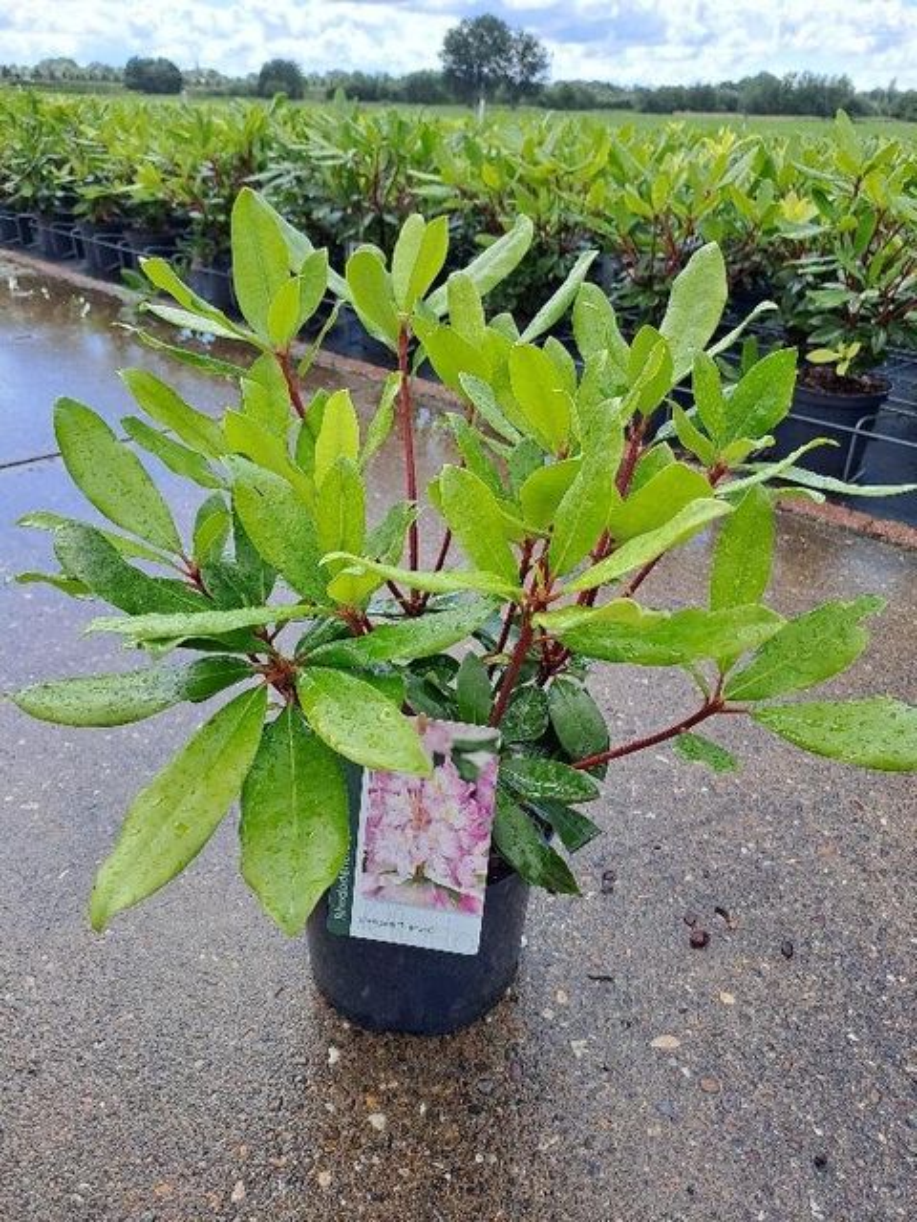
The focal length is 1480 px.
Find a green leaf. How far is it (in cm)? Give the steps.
Position in the image: (660, 632)
Edges: (537, 621), (774, 632)
Size in pixels = sqrt((774 - 537)^2 + (632 - 621)^2) = 237 px
Real size ≈ 13.2 cm
Distance = focal length * real size / size in pixels = 1480 * 13.2 / 237 = 82.4 cm
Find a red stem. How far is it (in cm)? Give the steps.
Position in the image: (407, 440)
Edges: (402, 327), (415, 569)
Size in pixels = sqrt((415 - 402)^2 + (569 - 327)^2) = 242 px
Real size ≈ 19.1 cm
Distance = focal length * real size / size in pixels = 1480 * 19.1 / 242 = 116.8 cm
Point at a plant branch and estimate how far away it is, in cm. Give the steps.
Position in the image: (656, 736)
Edges: (572, 766), (736, 709)
Size in pixels = sqrt((736 - 572)^2 + (766 - 709)^2) = 174 px
Real size ≈ 12.0 cm
Distance = focal length * real size / size in pixels = 1480 * 12.0 / 174 = 102.1 cm
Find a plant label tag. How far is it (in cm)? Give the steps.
Position in the image: (423, 846)
Edges: (388, 940), (467, 726)
Size in pixels = sqrt((467 - 388)^2 + (940 - 726)^2) = 228 px
Real size ≈ 16.2 cm
Distance = focal length * real size / size in pixels = 1480 * 16.2 / 228 = 105.2 cm
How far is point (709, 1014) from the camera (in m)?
1.319
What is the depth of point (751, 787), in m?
1.628
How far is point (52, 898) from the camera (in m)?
1.428
